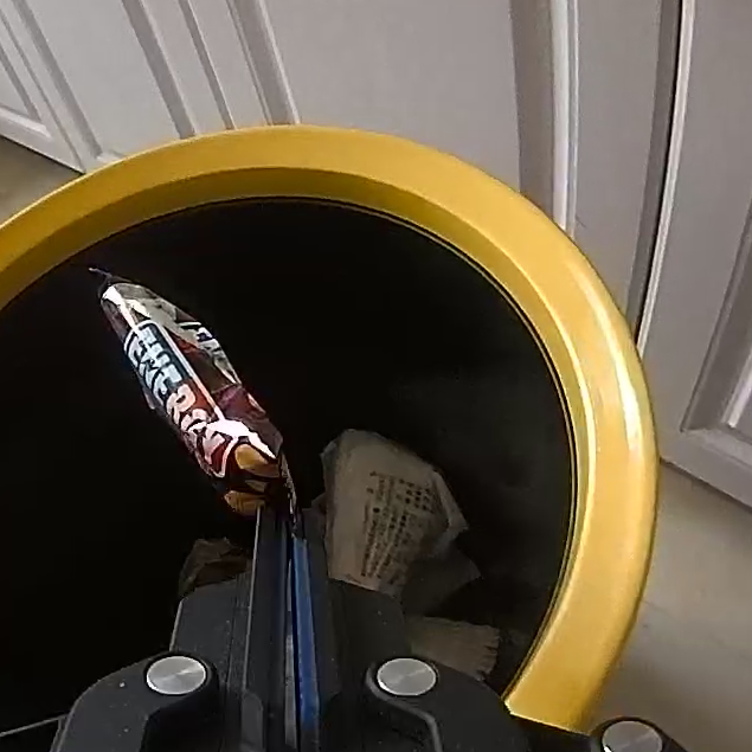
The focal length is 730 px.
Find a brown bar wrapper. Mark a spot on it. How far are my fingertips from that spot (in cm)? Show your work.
Where the fingertips would meet: at (292, 551), depth: about 12.9 cm
Brown bar wrapper: at (190, 383), depth: about 12.9 cm
Forward = object depth - fingertip depth = 12.9 - 12.9 = 0.0 cm
Right of the fingertips: about -1.8 cm
Down from the fingertips: about -3.1 cm
Total distance = sqrt(forward^2 + right^2 + down^2) = sqrt(0.0^2 + (-1.8)^2 + (-3.1)^2) = 3.6 cm
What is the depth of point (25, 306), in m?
0.28
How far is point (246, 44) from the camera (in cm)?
54.2
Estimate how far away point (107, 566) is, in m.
0.36
